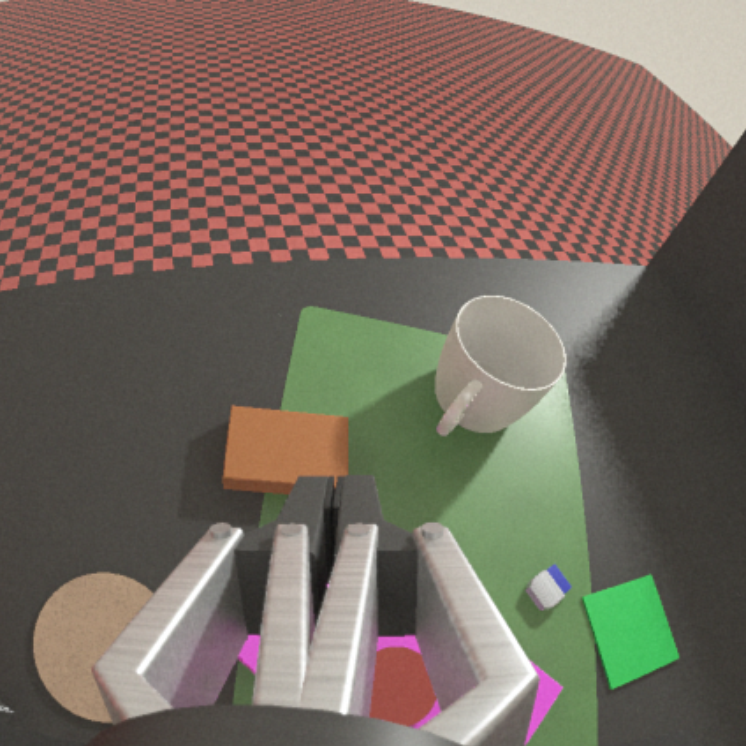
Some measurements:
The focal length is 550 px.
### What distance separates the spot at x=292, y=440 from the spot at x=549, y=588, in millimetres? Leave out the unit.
221

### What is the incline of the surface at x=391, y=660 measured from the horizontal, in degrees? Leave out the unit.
0

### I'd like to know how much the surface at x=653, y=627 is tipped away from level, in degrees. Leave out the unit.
0

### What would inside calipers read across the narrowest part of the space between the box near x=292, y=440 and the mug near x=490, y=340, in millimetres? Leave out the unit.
67

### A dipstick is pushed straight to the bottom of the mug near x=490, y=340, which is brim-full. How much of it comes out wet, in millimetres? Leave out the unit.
76

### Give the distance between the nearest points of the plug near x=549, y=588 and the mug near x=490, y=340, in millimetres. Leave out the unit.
120

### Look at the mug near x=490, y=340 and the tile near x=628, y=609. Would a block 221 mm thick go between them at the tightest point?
no

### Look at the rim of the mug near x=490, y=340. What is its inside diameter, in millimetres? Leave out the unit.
92

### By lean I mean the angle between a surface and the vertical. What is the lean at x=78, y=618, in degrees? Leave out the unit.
90

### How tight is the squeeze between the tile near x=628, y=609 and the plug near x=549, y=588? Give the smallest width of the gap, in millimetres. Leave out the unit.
14

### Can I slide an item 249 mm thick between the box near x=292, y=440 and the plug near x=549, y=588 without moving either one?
no

